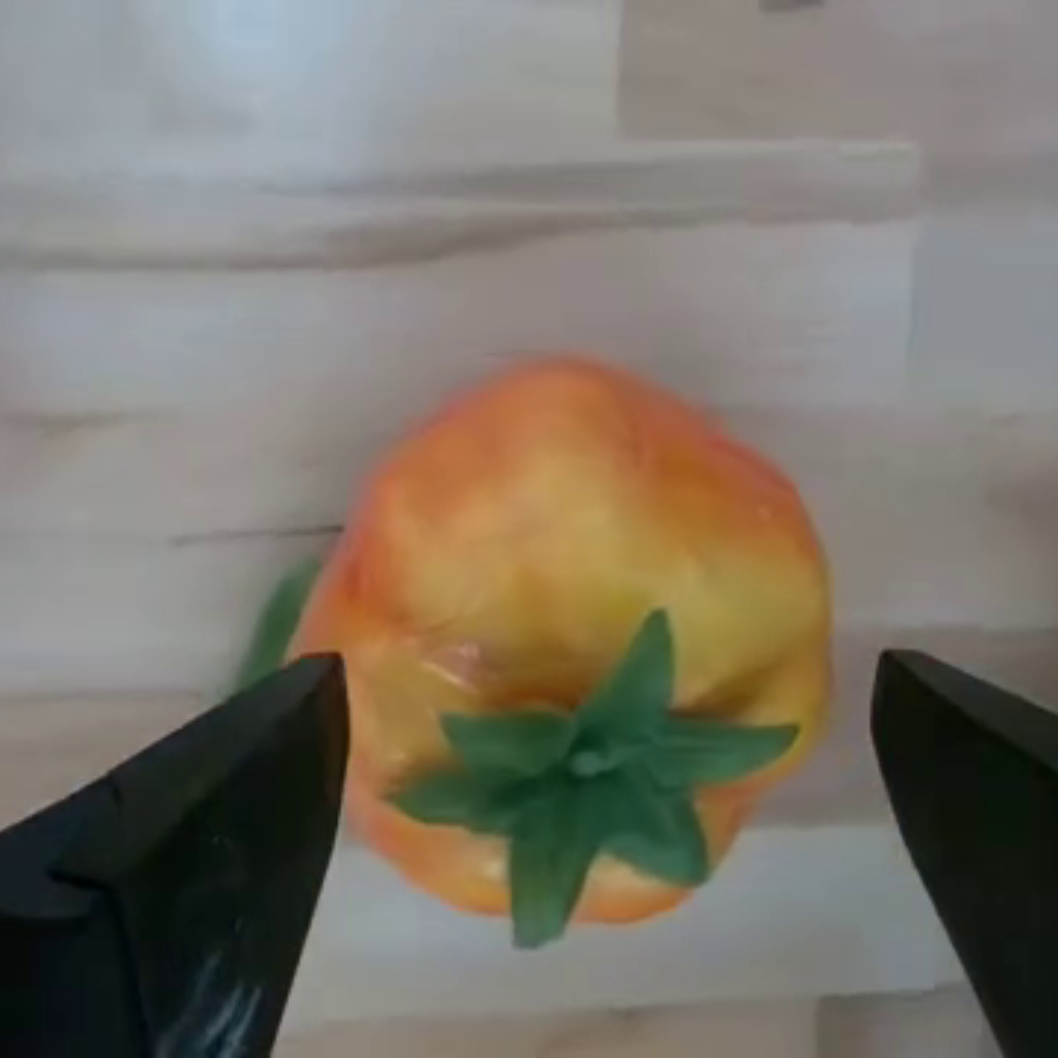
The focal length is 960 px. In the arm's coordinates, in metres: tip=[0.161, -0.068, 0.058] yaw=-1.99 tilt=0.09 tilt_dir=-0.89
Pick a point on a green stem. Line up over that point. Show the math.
Green stem: pixel (589, 765)
Going straight down, the gripper lands at: (616, 687)
Gap right in the image ≈ -0.003 m
Gap up in the image ≈ -0.010 m
Image right, in the arm's axes = (cos(yaw), sin(yaw)) = (cos(-1.99), sin(-1.99)) = (-0.407, -0.913)
Image up, in the arm's axes = (-sin(yaw), cos(yaw)) = (0.913, -0.407)
Move = gap right × image right + gap up × image up = -0.003 × (-0.407, -0.913) + (-0.010) × (0.913, -0.407) = (-0.008, 0.007) m
New position = tip + move = (0.161, -0.068) + (-0.008, 0.007) = (0.153, -0.061) m
Distance to move = √((-0.008)² + 0.007²) = 0.011 m
Lined up before the move (within 0.02 m)? 0.011 < 0.02, so yes
